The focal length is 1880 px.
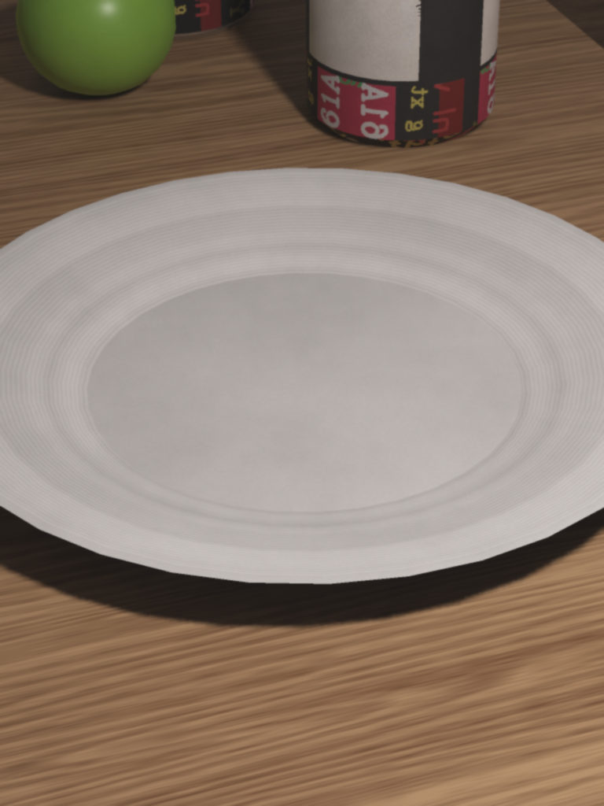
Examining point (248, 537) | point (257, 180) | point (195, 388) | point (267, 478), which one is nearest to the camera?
point (248, 537)

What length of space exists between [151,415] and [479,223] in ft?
0.479

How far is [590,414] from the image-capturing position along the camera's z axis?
553 millimetres

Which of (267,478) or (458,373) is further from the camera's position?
(458,373)

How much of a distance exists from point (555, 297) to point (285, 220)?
0.336 ft

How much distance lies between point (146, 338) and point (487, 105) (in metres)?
0.201

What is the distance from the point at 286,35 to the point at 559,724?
43.6cm

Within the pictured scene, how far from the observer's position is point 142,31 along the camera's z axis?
0.737 m

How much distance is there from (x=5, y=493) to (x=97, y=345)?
0.099 meters

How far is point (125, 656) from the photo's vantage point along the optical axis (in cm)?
48.3

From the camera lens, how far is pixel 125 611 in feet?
1.633

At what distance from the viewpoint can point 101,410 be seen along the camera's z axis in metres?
0.570

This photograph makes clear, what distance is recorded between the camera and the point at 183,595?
50.3 centimetres

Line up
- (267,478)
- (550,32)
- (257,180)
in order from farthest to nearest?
(550,32), (257,180), (267,478)

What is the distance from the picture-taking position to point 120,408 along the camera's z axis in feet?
1.872

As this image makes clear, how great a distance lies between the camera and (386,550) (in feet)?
1.624

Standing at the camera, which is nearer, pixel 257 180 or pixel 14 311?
pixel 14 311

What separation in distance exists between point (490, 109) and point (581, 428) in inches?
8.90

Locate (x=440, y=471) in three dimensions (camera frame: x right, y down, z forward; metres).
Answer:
(0.040, 0.020, 0.543)

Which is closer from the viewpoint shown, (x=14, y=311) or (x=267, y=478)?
(x=267, y=478)

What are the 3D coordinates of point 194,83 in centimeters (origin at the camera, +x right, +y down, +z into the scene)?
(-4.4, -13.2, 77.8)

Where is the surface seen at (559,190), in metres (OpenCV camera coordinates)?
(0.095, -0.079, 0.697)

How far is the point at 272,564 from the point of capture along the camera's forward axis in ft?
1.599
